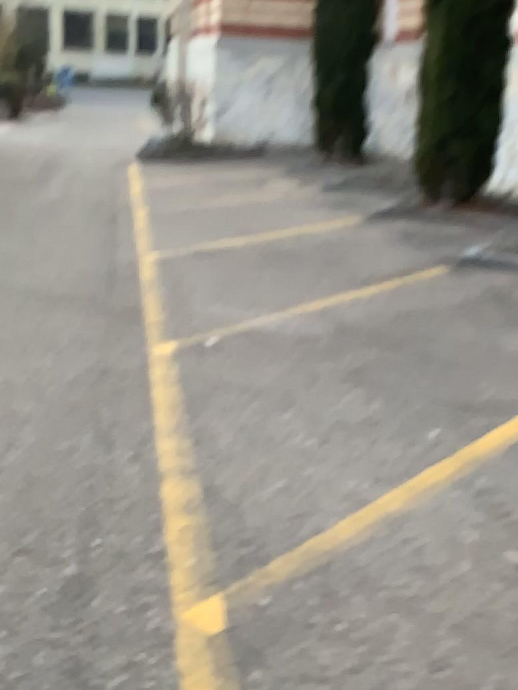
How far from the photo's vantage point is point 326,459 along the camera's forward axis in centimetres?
436

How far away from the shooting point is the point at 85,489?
4.04 meters

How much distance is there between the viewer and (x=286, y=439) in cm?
458

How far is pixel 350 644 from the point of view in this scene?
116 inches

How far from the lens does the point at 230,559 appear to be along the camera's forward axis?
349cm

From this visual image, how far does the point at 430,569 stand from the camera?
342 cm

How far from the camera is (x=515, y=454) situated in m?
4.35

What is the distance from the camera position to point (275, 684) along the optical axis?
277 centimetres

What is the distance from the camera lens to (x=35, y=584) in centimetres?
330
